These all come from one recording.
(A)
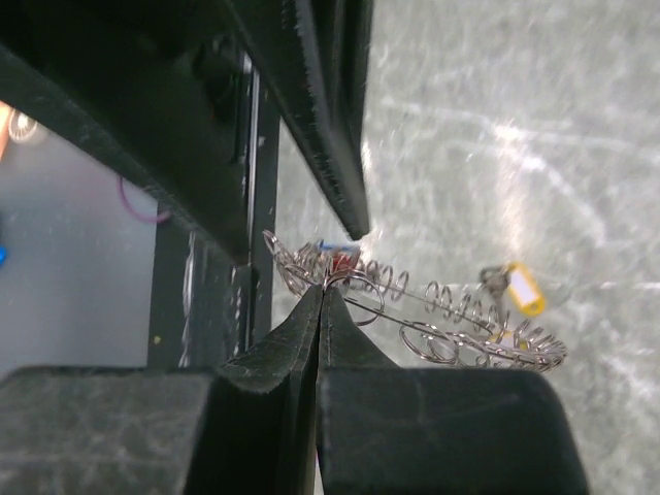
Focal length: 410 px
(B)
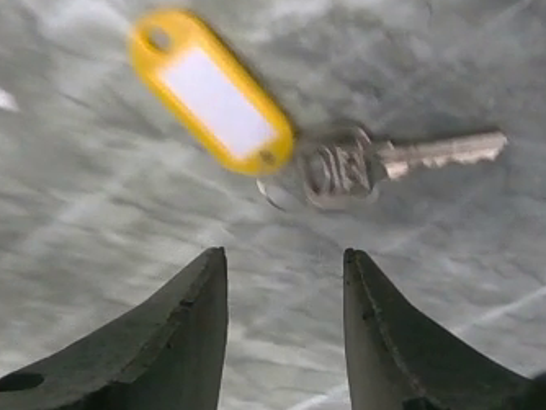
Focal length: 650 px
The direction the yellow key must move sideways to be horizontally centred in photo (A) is left.
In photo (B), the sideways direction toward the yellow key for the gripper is left.
